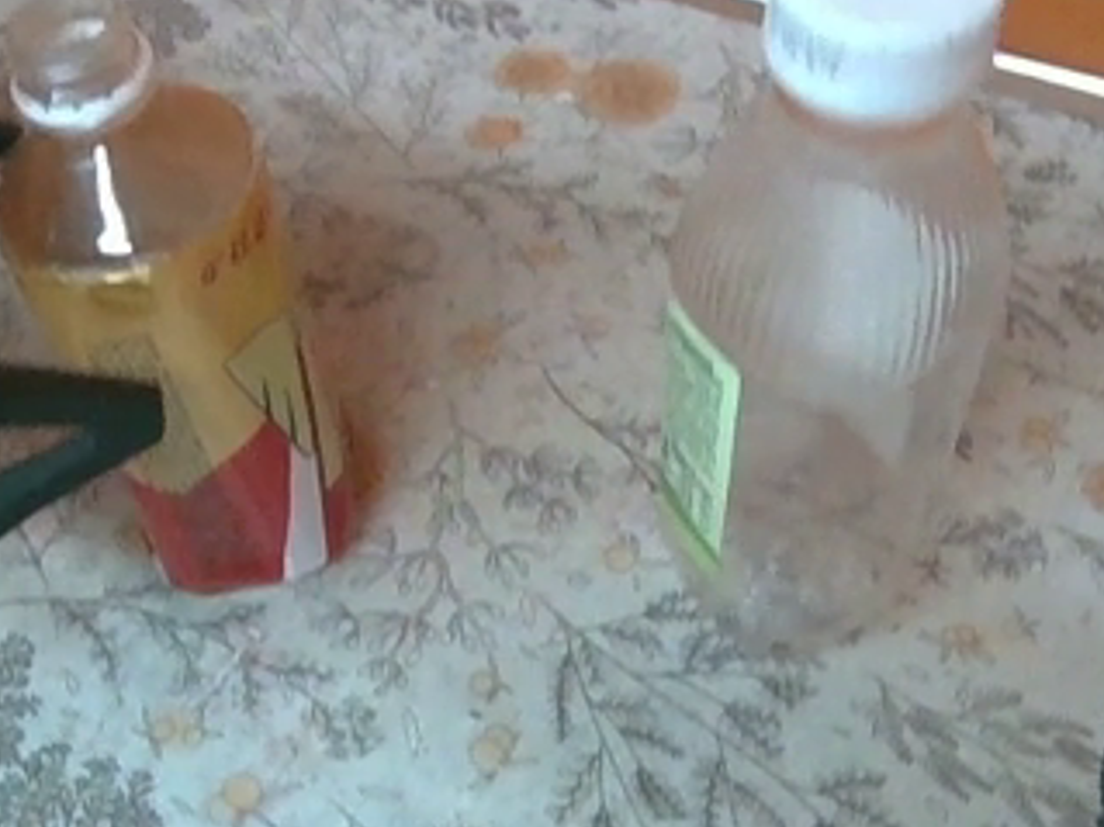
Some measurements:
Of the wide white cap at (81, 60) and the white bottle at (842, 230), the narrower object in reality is the wide white cap.
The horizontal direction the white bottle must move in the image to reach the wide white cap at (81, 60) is left.
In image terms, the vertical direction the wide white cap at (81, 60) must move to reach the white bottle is down.
